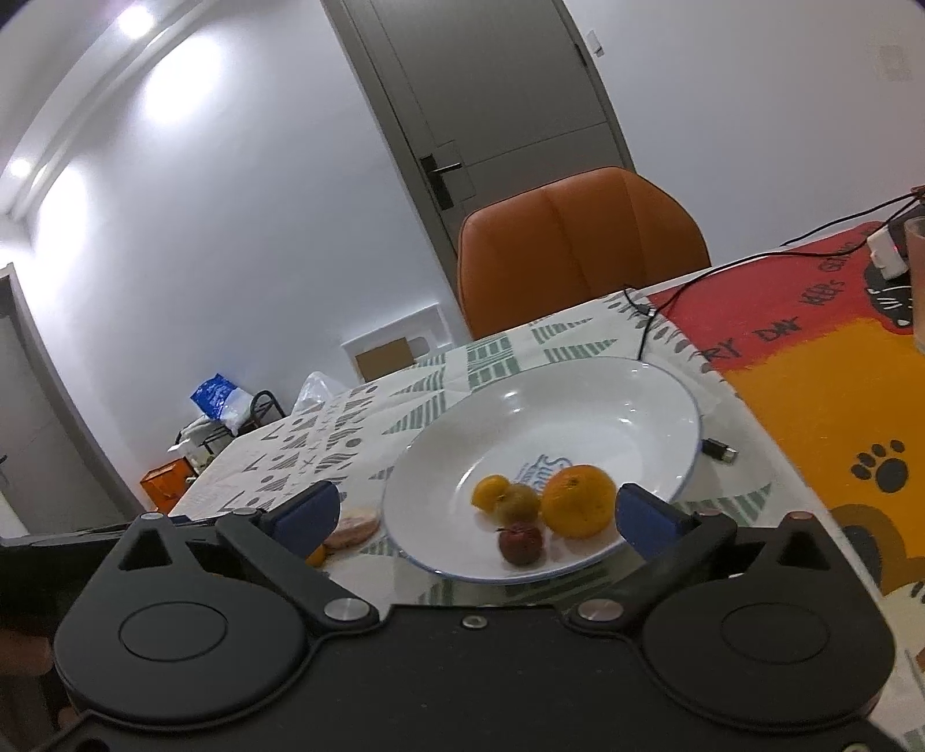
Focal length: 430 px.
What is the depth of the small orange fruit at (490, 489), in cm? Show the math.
Physical span ≈ 2.5 cm
Edge pixels: (478, 509), (499, 475)
Span in pixels = √((499 − 478)² + (509 − 475)²) = 40 px
Distance from the camera = focal length × physical span ÷ span in pixels = 430 × 2.5 ÷ 40 = 26.9 cm
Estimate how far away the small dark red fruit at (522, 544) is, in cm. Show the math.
Physical span ≈ 2.4 cm
Edge pixels: (498, 544), (543, 544)
Span in pixels = 543 − 498 = 45 px
Distance from the camera = focal length × physical span ÷ span in pixels = 430 × 2.4 ÷ 45 = 22.9 cm
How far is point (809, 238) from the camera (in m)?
0.471
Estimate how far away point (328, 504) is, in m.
0.118
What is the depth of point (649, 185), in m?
0.729
